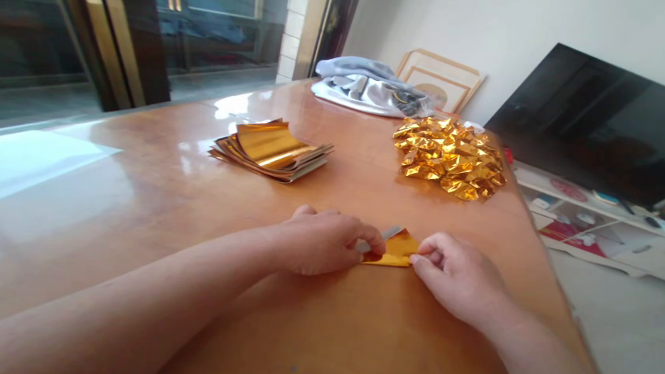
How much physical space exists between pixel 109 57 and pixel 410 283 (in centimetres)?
88.0

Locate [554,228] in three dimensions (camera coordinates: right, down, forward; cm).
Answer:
(150.4, 39.4, 144.9)

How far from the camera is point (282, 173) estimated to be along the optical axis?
419 millimetres

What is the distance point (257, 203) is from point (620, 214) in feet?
6.345

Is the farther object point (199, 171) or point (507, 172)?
point (507, 172)

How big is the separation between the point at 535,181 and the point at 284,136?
1.413 metres

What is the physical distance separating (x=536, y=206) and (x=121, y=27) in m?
1.891

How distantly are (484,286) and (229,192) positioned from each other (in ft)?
1.152

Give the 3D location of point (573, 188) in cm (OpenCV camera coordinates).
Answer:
(146.0, 3.4, 123.1)

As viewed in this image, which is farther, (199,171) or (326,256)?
(199,171)

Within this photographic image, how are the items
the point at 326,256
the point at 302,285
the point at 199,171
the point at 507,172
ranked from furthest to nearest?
the point at 507,172
the point at 199,171
the point at 302,285
the point at 326,256

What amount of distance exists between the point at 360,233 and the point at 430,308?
14.6cm

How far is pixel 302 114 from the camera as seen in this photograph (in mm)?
1455

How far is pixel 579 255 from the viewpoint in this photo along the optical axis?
1.389 metres

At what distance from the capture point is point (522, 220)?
1.481 feet

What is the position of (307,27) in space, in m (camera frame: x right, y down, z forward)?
(-0.121, -1.018, 1.171)

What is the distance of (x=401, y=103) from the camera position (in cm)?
82.9

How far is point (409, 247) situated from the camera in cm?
35.2

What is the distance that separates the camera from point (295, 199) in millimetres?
406

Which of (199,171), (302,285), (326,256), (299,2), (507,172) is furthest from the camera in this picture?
(299,2)

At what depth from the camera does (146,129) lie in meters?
0.498

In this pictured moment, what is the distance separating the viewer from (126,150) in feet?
1.441
